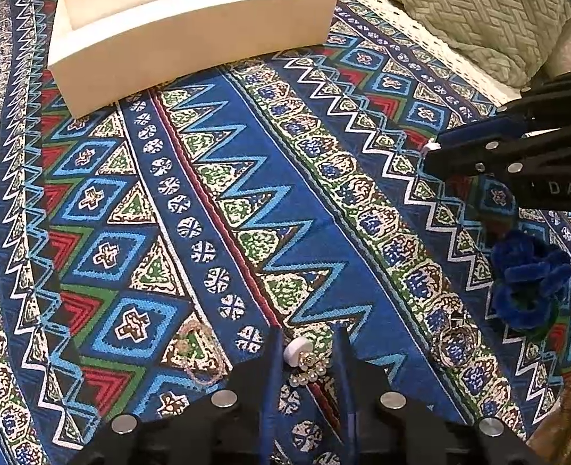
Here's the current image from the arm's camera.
distance the point at x=183, y=334 and the point at x=227, y=320
A: 8.5 centimetres
B: 4.0 centimetres
C: 17.7 centimetres
D: 1.9 centimetres

D: 1.9 centimetres

Determine whether the point at x=369, y=381 or the point at x=403, y=281 is closer to the camera.
A: the point at x=369, y=381
B: the point at x=403, y=281

A: the point at x=369, y=381

Check whether the distance from the camera to the point at x=183, y=334 is below 20 centimetres.
A: No
B: Yes

B: Yes

Is it more than 7.3 centimetres from the camera to the point at x=227, y=320?
A: Yes
B: No

A: Yes

Say which is nearer to the lens: the point at x=28, y=230 or the point at x=465, y=104.
A: the point at x=465, y=104
B: the point at x=28, y=230

B: the point at x=28, y=230

How far off is the point at x=369, y=381 from the point at x=465, y=104?
A: 100.3 centimetres
B: 48.2 centimetres
C: 23.1 centimetres

C: 23.1 centimetres

depth from camera for the point at x=263, y=431
A: 12.0 centimetres
B: 22.1 centimetres
C: 6.5 centimetres
D: 40.8 centimetres

C: 6.5 centimetres

